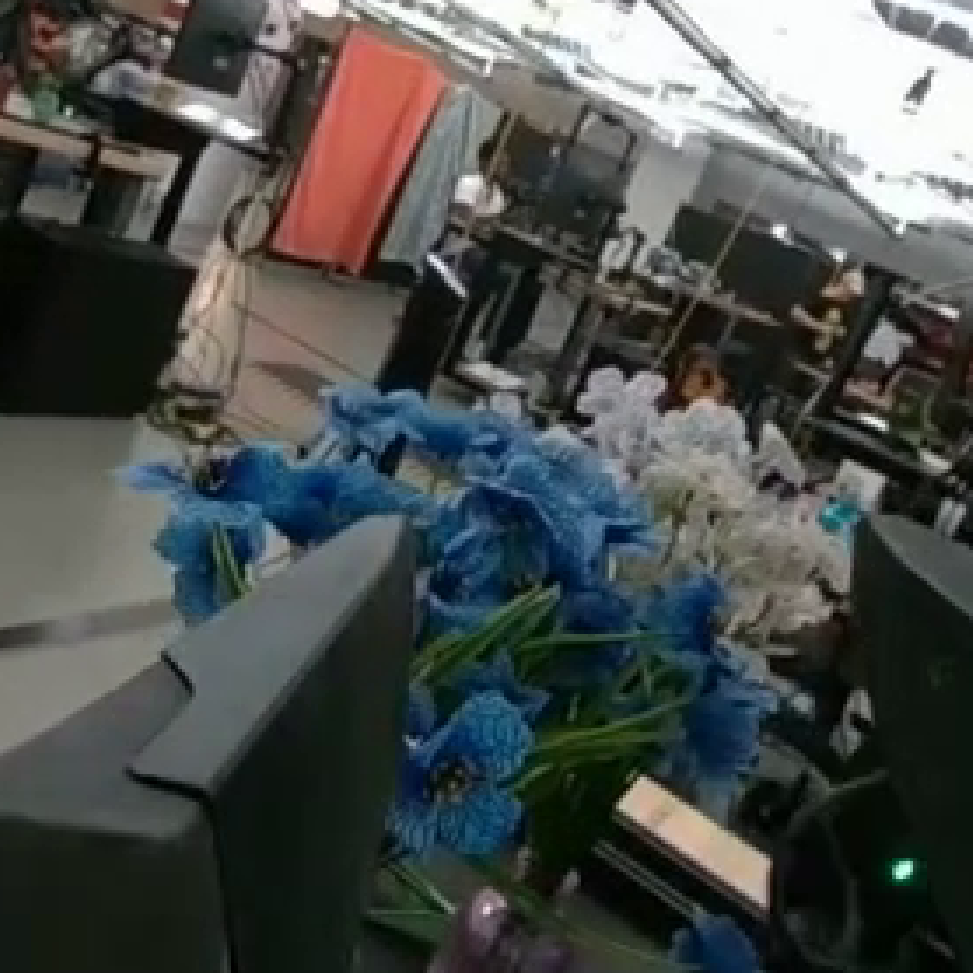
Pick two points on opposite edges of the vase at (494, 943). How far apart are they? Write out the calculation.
Actual size ~ 5.6 cm
Endpoints: (442, 943), (568, 943)
Apparent size = 568 - 442 = 126 px
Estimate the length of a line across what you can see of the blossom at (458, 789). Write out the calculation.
Actual size ~ 2.8 cm
Endpoints: (448, 849), (476, 694)
Apparent size = sqrt((476 - 448)**2 + (849 - 694)**2) = 158 px
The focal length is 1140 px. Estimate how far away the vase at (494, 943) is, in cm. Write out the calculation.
Distance from the camera = focal length * actual size / apparent size = 1140 * 5.6 / 126 = 50.7 cm
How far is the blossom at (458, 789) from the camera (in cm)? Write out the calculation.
Distance from the camera = focal length * actual size / apparent size = 1140 * 2.8 / 158 = 20.2 cm
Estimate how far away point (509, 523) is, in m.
0.319
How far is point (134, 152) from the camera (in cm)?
384.4
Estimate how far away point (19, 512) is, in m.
2.902
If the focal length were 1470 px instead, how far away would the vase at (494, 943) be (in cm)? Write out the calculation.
Distance from the camera = focal length * actual size / apparent size = 1470 * 5.6 / 126 = 65.3 cm
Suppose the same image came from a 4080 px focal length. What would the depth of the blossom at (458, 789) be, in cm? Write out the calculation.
Distance from the camera = focal length * actual size / apparent size = 4080 * 2.8 / 158 = 72.3 cm
